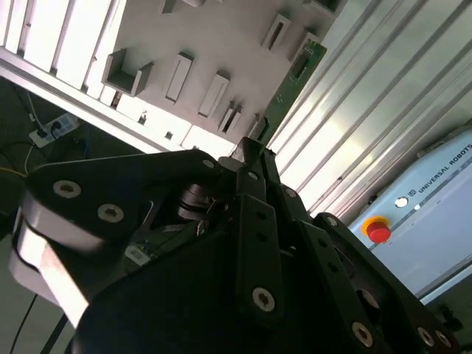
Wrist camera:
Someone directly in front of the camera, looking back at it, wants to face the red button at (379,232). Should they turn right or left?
Left.
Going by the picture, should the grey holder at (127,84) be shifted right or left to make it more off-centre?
Left.
